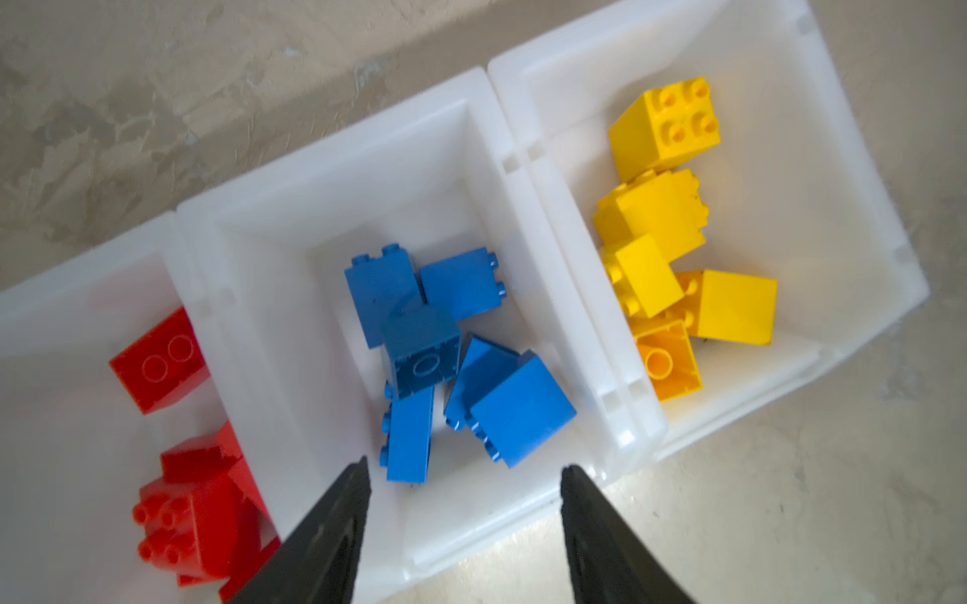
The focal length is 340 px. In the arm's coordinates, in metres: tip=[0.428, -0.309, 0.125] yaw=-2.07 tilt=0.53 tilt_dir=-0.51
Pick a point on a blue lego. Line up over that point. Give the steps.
Blue lego: at (384, 286)
Going straight down, the gripper lands at: (462, 415)
Gap right in the picture ≈ -0.038 m
Gap up in the picture ≈ 0.059 m
Picture right, in the arm's axes = (cos(yaw), sin(yaw)) = (cos(-2.07), sin(-2.07)) = (-0.479, -0.878)
Picture up, in the arm's axes = (-sin(yaw), cos(yaw)) = (0.878, -0.479)
Move = gap right * picture right + gap up * picture up = -0.038 * (-0.479, -0.878) + 0.059 * (0.878, -0.479) = (0.070, 0.005) m
Goal = tip + move = (0.428, -0.309) + (0.070, 0.005) = (0.498, -0.304) m
Length of the move = sqrt(0.070^2 + 0.005^2) = 0.070 m
Already lined up (within 0.02 m)? 0.070 >= 0.02, so no
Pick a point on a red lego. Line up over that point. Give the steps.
Red lego: at (159, 368)
Going straight down, the gripper lands at: (462, 415)
Gap right in the picture ≈ -0.156 m
Gap up in the picture ≈ 0.021 m
Picture right, in the arm's axes = (cos(yaw), sin(yaw)) = (cos(-2.07), sin(-2.07)) = (-0.479, -0.878)
Picture up, in the arm's axes = (-sin(yaw), cos(yaw)) = (0.878, -0.479)
Move = gap right * picture right + gap up * picture up = -0.156 * (-0.479, -0.878) + 0.021 * (0.878, -0.479) = (0.093, 0.127) m
Goal = tip + move = (0.428, -0.309) + (0.093, 0.127) = (0.521, -0.182) m
Length of the move = sqrt(0.093^2 + 0.127^2) = 0.157 m
Already lined up (within 0.02 m)? 0.157 >= 0.02, so no
